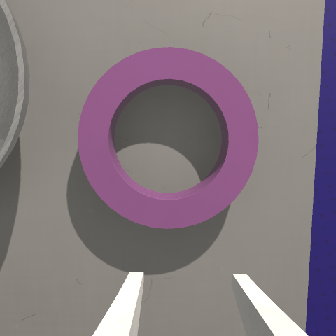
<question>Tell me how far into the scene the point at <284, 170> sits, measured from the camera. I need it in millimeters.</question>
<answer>222 mm.</answer>
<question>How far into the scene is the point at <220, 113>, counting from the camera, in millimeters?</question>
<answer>202 mm.</answer>
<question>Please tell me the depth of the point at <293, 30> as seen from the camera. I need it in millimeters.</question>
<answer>212 mm.</answer>
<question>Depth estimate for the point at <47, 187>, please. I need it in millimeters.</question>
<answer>222 mm.</answer>
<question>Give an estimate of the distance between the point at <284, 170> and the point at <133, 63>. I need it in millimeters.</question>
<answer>128 mm.</answer>
